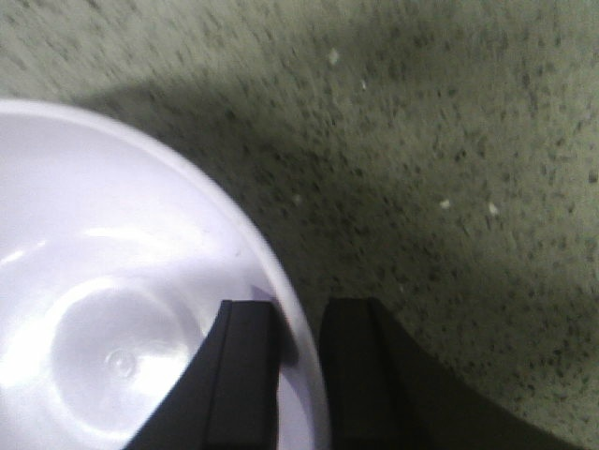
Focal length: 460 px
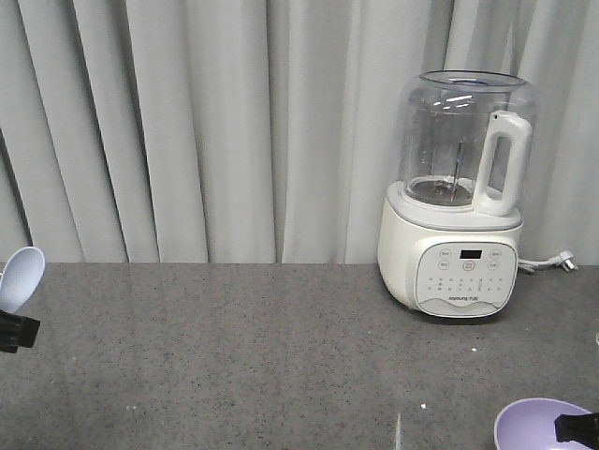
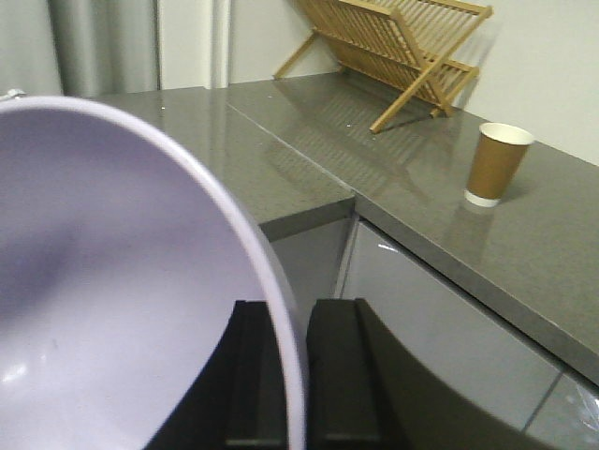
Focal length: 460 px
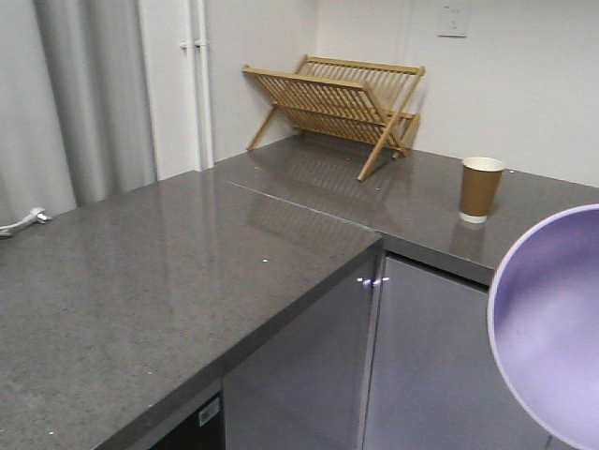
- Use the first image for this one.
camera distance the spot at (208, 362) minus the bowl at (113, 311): -7.0 centimetres.
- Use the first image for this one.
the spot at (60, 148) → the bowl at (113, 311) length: 5.8 centimetres.
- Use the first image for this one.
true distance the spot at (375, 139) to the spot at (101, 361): 11.4 centimetres.
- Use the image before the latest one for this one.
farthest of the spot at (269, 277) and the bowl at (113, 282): The bowl at (113, 282).
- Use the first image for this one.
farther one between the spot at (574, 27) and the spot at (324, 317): The spot at (574, 27).
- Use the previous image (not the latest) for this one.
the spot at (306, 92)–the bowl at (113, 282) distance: 120.0 centimetres.
